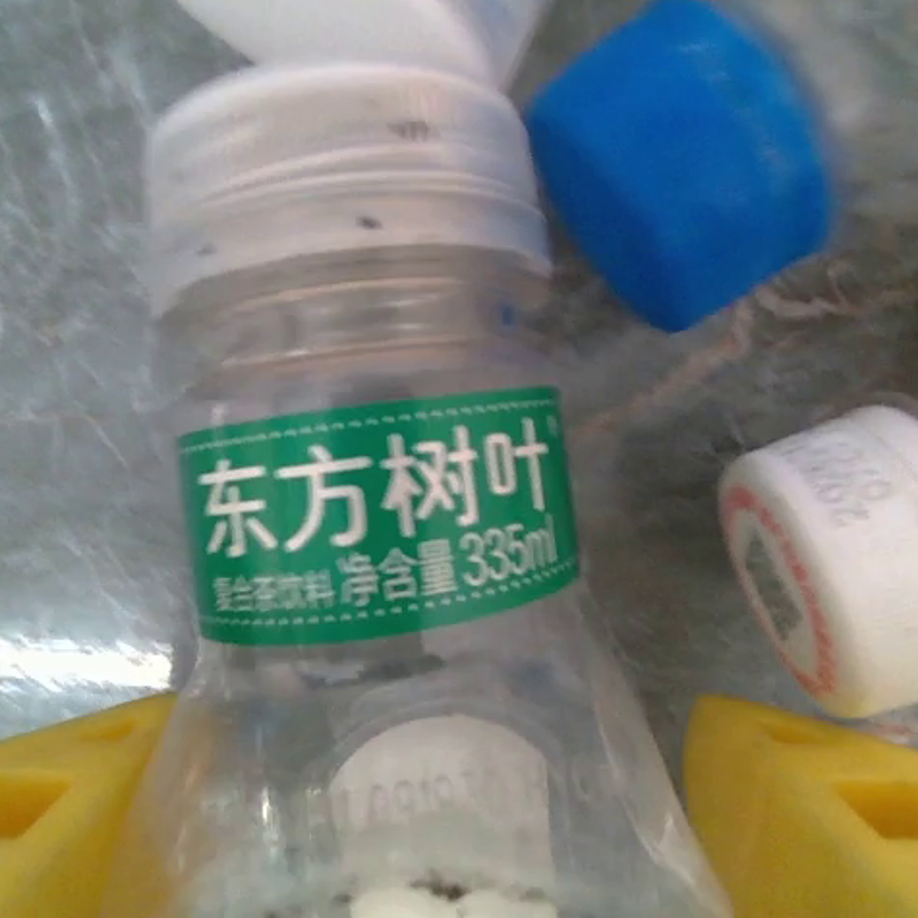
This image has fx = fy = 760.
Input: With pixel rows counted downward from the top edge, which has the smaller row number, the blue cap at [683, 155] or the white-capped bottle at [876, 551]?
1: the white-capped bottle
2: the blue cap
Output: 2
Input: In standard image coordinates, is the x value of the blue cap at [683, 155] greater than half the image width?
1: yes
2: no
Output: 1
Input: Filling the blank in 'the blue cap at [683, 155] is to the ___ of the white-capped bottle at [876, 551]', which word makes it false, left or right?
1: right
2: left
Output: 1
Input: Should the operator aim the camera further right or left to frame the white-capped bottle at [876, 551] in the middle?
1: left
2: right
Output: 2
